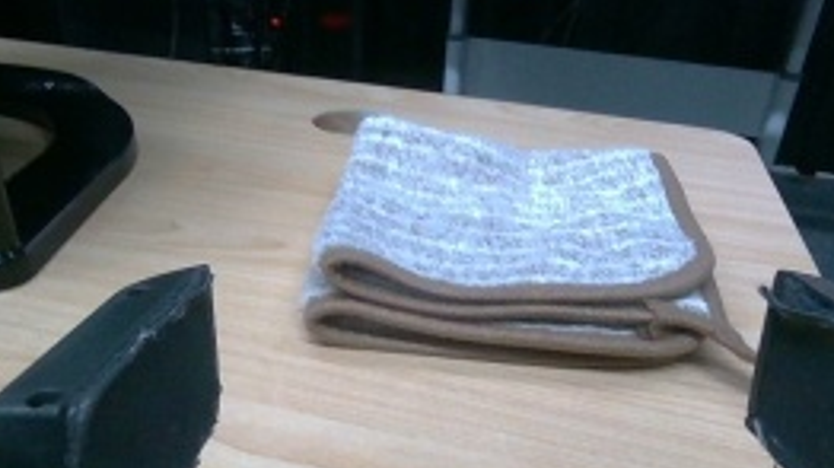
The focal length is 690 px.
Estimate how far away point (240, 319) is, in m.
0.246
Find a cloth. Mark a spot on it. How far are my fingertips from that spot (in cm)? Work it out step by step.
Where the fingertips would meet: at (470, 316), depth: about 11.2 cm
Cloth: at (498, 253), depth: about 25.6 cm
Forward = object depth - fingertip depth = 25.6 - 11.2 = 14.4 cm
Right of the fingertips: about 2.2 cm
Down from the fingertips: about -1.5 cm
Straight-line distance = sqrt(forward^2 + right^2 + down^2) = sqrt(14.4^2 + 2.2^2 + (-1.5)^2) = 14.6 cm
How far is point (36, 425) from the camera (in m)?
0.061
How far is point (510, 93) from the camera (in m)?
1.724
